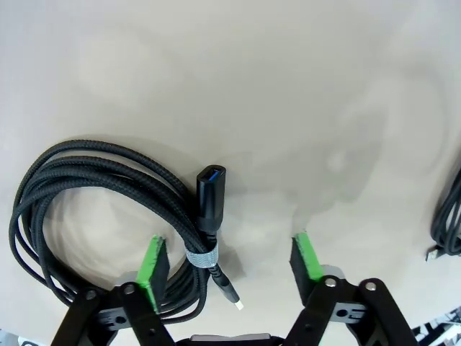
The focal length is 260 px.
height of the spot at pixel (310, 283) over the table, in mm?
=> It's 48 mm up.
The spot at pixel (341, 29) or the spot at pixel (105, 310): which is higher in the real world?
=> It's the spot at pixel (105, 310).
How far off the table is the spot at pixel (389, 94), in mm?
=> It's 0 mm up.
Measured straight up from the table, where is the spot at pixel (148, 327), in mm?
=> It's 70 mm up.
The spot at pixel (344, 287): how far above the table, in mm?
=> It's 58 mm up.
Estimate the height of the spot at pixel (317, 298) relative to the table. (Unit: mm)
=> It's 62 mm up.
